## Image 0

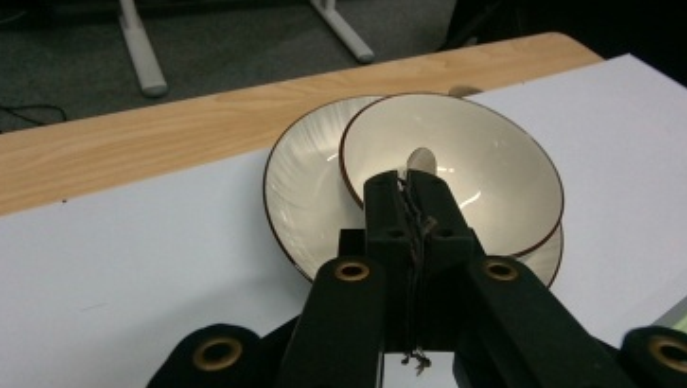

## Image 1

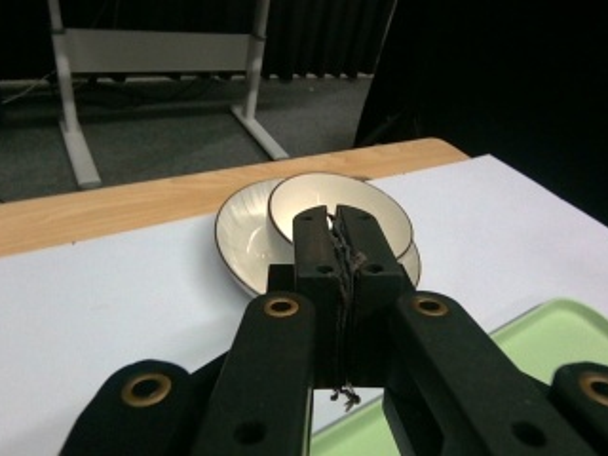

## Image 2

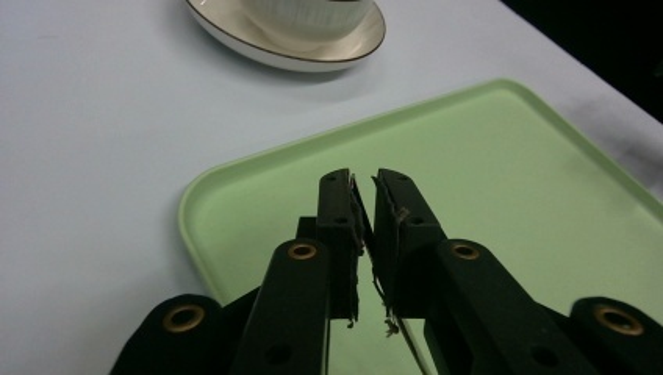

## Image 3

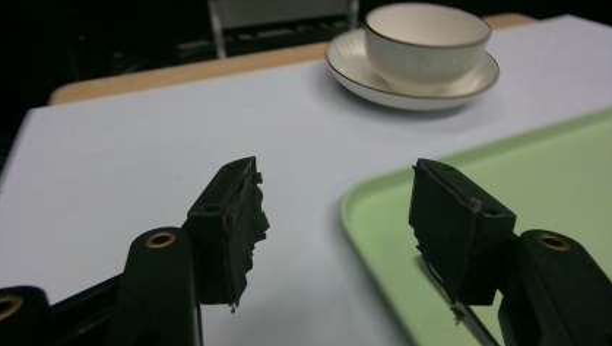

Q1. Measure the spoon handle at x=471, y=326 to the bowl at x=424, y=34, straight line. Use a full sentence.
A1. The vector from the spoon handle at x=471, y=326 to the bowl at x=424, y=34 has a length of 29.1 cm.

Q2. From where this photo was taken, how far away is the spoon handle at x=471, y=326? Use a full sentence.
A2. The spoon handle at x=471, y=326 has a depth from the camera of 16.1 cm.

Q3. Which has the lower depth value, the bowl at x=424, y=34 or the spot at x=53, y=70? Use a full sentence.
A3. Comparing the bowl at x=424, y=34 with the spot at x=53, y=70, the nearer to the camera is the bowl at x=424, y=34.

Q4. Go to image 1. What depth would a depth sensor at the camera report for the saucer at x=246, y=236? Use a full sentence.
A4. The saucer at x=246, y=236 sits 37.2 cm from the camera.

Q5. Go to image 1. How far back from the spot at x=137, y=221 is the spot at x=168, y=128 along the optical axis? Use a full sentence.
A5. The spot at x=168, y=128 sits deeper in the scene than the spot at x=137, y=221, by 138.3 cm.

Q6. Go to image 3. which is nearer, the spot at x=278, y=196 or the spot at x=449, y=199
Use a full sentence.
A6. Of the spot at x=278, y=196 and the spot at x=449, y=199, the camera is closer to the spot at x=449, y=199.

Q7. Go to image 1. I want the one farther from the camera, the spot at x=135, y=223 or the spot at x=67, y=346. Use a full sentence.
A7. Comparing the spot at x=67, y=346 and the spot at x=135, y=223, the more distant object is the spot at x=135, y=223.

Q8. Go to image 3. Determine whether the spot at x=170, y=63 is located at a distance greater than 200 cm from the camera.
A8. No.

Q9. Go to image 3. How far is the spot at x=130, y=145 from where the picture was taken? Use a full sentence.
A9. Measured from the camera, the spot at x=130, y=145 is 27.8 cm away.

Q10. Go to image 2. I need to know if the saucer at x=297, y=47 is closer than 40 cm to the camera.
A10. Yes.

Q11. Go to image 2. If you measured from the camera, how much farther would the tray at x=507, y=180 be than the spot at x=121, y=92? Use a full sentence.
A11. Relative to the spot at x=121, y=92, the tray at x=507, y=180 is further back by 6.5 cm.

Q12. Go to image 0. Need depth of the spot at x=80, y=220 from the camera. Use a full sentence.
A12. From the lens, the spot at x=80, y=220 is about 23.9 cm away.

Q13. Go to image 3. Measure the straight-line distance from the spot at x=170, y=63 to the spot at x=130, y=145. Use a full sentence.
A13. The distance separating the spot at x=170, y=63 and the spot at x=130, y=145 is roughly 150.8 cm.

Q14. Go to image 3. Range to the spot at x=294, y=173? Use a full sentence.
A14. Looking through the camera, the spot at x=294, y=173 is about 25.2 cm away.

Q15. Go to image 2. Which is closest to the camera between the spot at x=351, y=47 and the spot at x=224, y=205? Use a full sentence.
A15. In the depth comparison of the spot at x=351, y=47 and the spot at x=224, y=205, the closer one is the spot at x=224, y=205.

